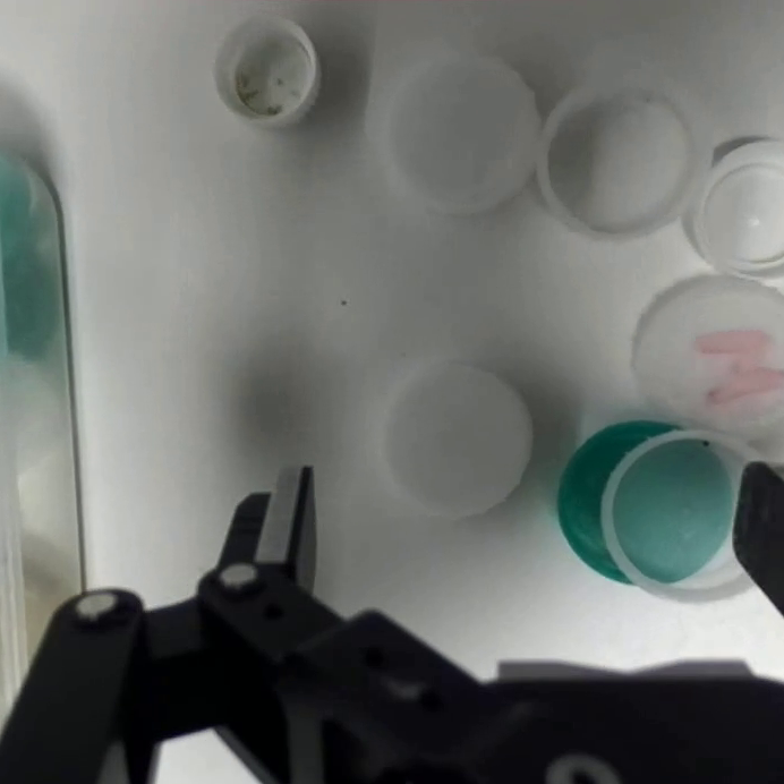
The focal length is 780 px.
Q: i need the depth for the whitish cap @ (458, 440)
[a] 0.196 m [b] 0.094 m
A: a
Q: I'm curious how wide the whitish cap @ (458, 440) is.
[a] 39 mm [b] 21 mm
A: a
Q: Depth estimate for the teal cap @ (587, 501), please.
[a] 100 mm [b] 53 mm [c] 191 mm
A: c
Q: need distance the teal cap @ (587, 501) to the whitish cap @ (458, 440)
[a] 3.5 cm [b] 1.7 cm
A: a
